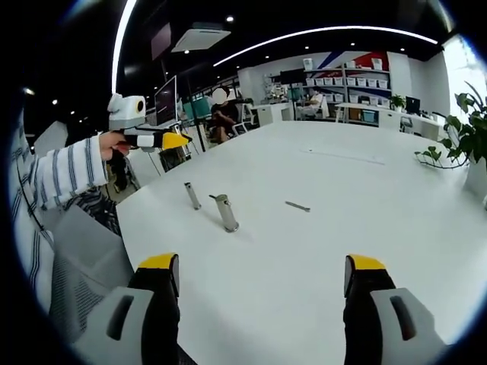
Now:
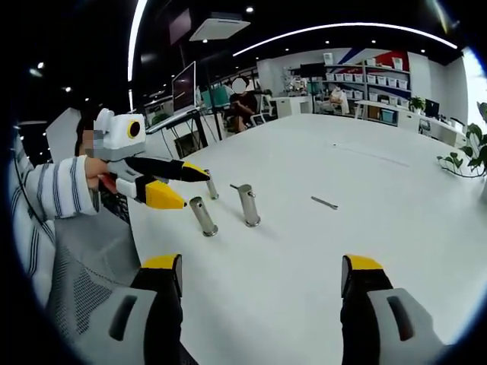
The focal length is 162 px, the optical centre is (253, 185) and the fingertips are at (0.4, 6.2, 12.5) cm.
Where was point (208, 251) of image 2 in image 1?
[192, 256]
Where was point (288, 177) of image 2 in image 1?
[264, 185]
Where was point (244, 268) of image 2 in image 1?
[225, 269]
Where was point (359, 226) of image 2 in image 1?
[334, 226]
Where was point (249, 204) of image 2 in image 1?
[226, 212]
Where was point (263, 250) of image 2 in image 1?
[242, 253]
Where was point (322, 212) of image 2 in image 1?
[297, 216]
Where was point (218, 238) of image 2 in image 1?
[201, 244]
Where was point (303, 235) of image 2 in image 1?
[279, 237]
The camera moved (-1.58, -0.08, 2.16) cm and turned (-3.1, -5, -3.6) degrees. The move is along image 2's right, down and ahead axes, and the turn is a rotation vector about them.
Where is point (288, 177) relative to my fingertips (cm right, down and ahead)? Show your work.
Match in image 1: (264, 185)
Lens distortion: small
Corrected for the turn = (264, 185) rotated by (3.1, 5, 3.6) degrees = (279, 177)
Parallax in x = 279 - 288 = -9 px, too small to triangulate
Depth by eye ≈ 34.5 cm
Right of the camera ≈ 7.6 cm
Down from the camera ≈ -1.8 cm
Offset = (right, down, depth) - fingertips = (7.6, -1.8, 34.5) - (0.4, 6.2, 12.5) = (7.2, -8.0, 22.0) cm
Between the fingers? no
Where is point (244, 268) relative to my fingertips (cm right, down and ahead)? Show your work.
Match in image 1: (225, 269)
Lens distortion: too large to triangulate
Depth by eye ≈ 18.1 cm
Right of the camera ≈ -1.1 cm
Down from the camera ≈ 10.3 cm
Offset = (right, down, depth) - fingertips = (-1.1, 10.3, 18.1) - (0.4, 6.2, 12.5) = (-1.5, 4.1, 5.6) cm
Between the fingers? no
